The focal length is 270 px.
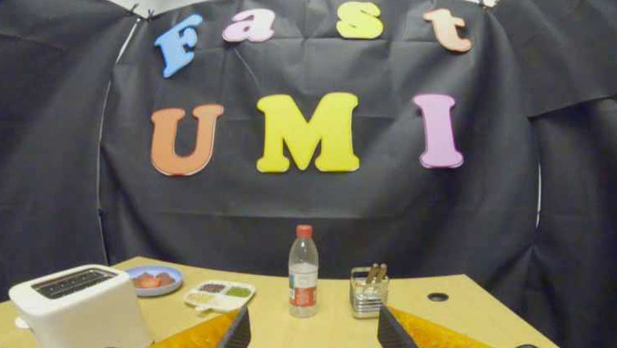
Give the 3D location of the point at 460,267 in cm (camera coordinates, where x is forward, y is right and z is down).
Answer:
(82.9, 56.8, 39.6)

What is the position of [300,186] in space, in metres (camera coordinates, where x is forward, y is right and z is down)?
(0.928, -0.028, 0.047)

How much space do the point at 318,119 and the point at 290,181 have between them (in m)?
0.268

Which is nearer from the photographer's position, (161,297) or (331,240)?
(161,297)

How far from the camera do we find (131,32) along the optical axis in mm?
954

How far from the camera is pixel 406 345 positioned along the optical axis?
8.9 centimetres

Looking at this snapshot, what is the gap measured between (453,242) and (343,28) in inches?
41.27

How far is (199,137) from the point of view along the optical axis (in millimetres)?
956

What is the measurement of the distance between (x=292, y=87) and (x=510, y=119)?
85.3 centimetres

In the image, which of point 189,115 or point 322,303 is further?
point 189,115

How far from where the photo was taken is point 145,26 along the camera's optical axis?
979mm

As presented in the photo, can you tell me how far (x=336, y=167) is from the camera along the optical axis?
0.924 m

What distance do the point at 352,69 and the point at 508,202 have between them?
824 millimetres

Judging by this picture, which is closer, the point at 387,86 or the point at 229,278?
the point at 229,278

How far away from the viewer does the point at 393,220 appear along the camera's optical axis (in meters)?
0.886

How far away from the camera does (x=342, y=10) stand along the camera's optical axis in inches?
36.88

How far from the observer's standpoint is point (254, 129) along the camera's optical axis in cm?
95.5

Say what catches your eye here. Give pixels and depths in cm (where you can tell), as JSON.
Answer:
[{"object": "white toaster", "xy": [81, 312]}, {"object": "red cap", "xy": [304, 232], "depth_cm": 53.5}, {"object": "white compartment dish", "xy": [219, 295], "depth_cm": 58.5}]
